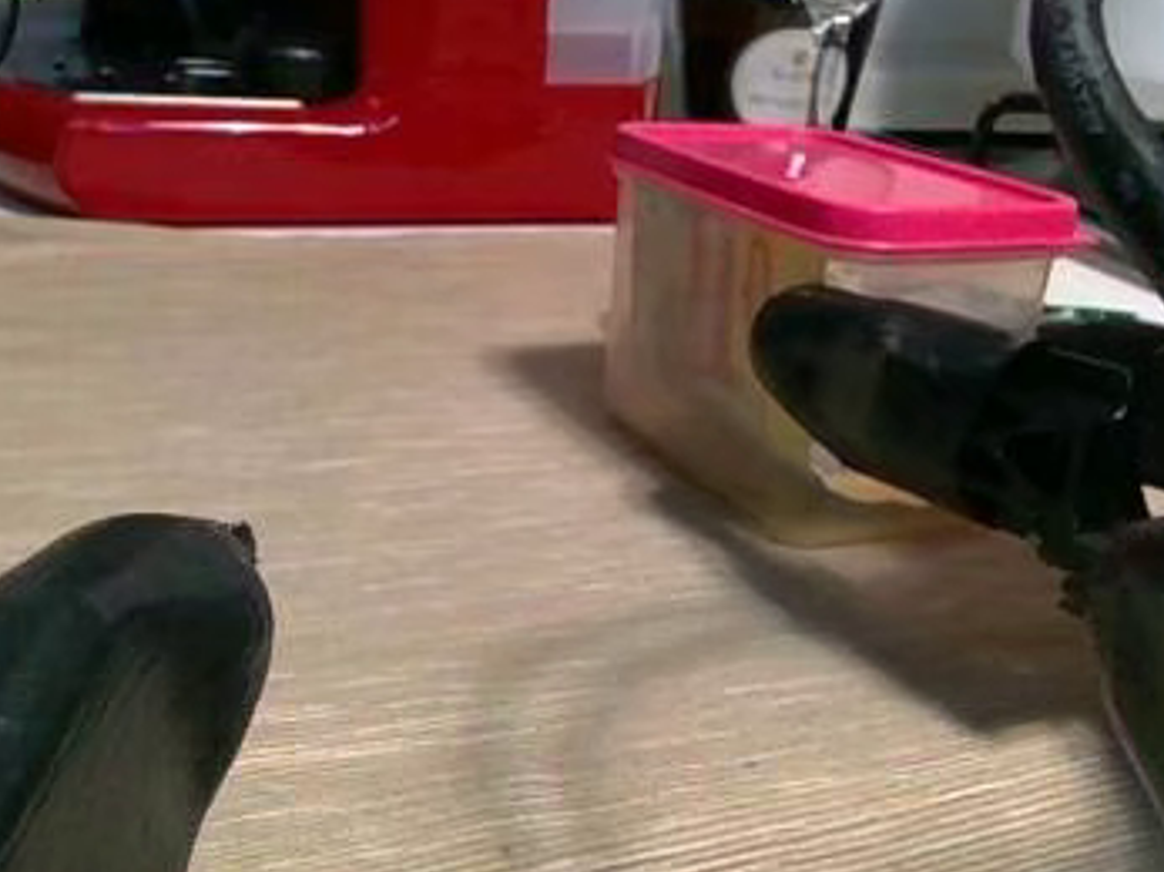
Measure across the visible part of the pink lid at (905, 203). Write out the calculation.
Physical span ≈ 9.7 cm
Endpoints: (614, 146), (1078, 238)
Span in the image = √((1078 - 614)² + (238 - 146)²) = 473 px
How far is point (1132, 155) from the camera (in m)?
0.109
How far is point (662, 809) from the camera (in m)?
0.176
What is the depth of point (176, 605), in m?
0.083
